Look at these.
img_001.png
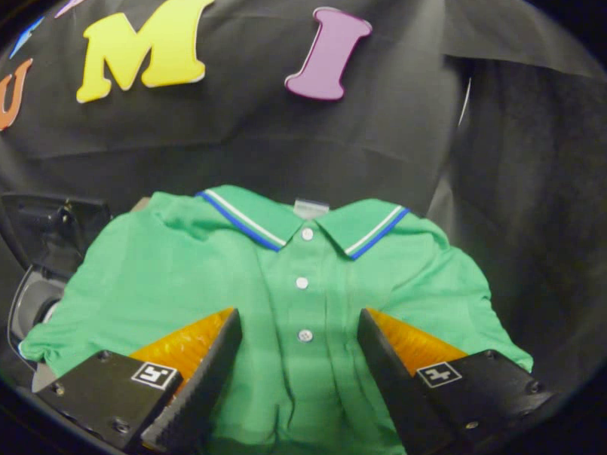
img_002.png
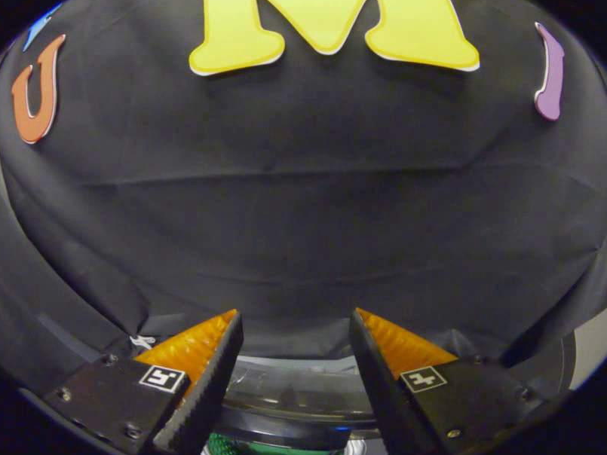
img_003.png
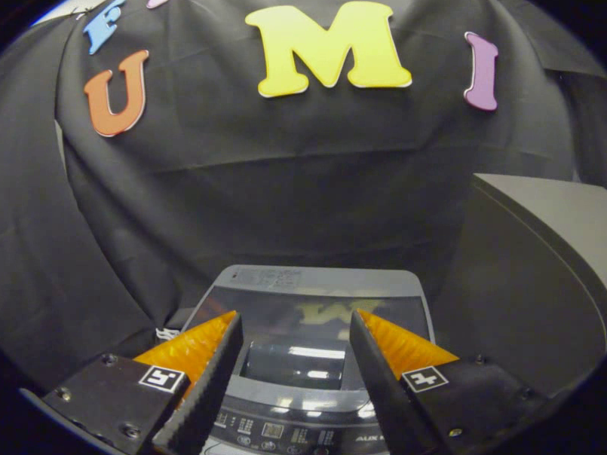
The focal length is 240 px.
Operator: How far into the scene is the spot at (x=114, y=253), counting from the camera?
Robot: 77.6 centimeters.
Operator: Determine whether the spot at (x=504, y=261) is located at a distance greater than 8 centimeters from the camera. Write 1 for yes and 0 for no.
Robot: 1
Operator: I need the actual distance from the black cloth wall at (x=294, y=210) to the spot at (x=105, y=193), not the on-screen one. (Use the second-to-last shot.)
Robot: 40.6 centimeters.
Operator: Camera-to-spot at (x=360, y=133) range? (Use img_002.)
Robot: 29.8 centimeters.
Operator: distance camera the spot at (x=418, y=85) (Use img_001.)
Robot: 43.0 centimeters.
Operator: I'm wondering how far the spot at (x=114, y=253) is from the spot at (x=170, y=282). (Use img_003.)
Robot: 29.0 centimeters.
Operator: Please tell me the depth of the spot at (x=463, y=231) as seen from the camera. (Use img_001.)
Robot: 50.4 centimeters.
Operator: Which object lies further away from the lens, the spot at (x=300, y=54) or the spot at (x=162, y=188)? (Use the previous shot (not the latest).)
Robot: The spot at (x=162, y=188).
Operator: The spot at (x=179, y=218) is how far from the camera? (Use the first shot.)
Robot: 18.9 centimeters.
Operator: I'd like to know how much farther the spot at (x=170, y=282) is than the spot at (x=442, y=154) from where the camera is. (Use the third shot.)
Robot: 34.8 centimeters.
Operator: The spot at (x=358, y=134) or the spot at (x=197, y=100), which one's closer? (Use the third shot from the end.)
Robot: The spot at (x=197, y=100).
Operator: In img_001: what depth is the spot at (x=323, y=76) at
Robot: 44.6 centimeters.
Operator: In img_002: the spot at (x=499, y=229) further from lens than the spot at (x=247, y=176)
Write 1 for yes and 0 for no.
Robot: 1
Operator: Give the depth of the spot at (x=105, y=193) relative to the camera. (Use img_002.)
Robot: 37.8 centimeters.
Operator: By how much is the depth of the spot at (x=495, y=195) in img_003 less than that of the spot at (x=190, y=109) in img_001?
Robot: 24.6 centimeters.
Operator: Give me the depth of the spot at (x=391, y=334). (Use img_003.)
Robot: 11.5 centimeters.
